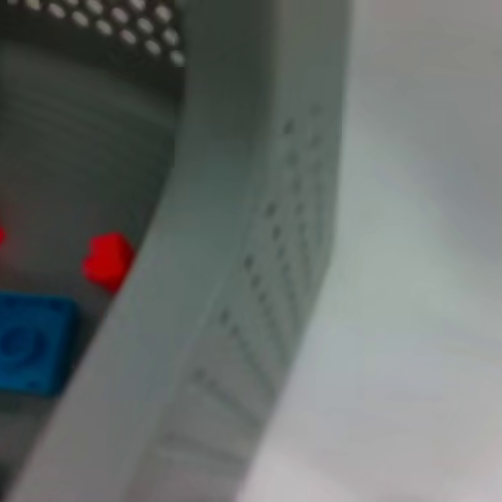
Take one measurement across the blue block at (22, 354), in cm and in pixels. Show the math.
Actual size ~ 3.3 cm
Opposite edges: (17, 392), (30, 294)
Size in the image = sqrt((30 - 17)**2 + (392 - 294)**2) = 99 px
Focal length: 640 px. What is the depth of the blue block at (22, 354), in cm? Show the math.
Distance from the camera = focal length * actual size / size in the image = 640 * 3.3 / 99 = 21.3 cm
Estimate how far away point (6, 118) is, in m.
0.259
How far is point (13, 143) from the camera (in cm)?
25.5
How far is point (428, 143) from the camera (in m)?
0.251
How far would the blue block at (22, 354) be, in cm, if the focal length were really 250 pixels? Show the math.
Distance from the camera = focal length * actual size / size in the image = 250 * 3.3 / 99 = 8.3 cm
